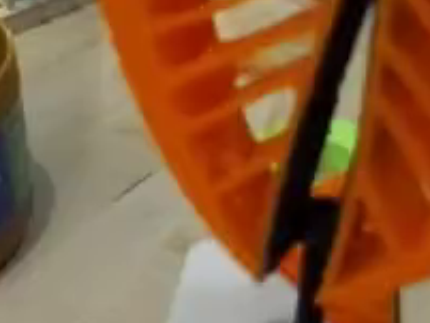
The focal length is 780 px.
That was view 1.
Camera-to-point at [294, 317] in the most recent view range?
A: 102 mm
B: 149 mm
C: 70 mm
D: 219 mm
B
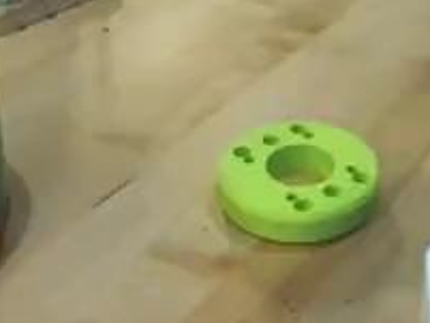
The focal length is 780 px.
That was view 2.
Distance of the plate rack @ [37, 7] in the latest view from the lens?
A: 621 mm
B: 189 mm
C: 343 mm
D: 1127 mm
A
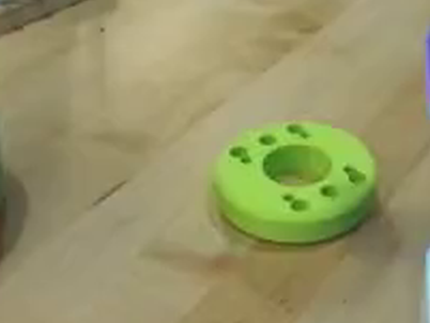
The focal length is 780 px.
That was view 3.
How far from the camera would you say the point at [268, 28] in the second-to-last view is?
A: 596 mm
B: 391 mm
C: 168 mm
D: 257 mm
A
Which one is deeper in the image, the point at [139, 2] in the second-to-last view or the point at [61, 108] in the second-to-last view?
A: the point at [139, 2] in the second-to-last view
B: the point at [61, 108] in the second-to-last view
A
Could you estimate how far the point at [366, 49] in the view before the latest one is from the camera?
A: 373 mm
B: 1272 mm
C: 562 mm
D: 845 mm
C
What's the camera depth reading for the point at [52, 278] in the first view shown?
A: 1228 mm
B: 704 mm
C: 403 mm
C
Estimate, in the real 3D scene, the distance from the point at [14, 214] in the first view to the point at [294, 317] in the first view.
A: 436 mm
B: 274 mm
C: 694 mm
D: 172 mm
B
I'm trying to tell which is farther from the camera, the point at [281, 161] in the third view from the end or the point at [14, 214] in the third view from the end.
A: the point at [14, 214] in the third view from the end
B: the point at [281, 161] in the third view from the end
A
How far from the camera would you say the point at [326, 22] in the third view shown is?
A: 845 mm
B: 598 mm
B
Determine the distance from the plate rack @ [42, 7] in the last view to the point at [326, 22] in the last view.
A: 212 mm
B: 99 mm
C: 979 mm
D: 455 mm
A
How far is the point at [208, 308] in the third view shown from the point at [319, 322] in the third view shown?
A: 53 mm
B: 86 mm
A
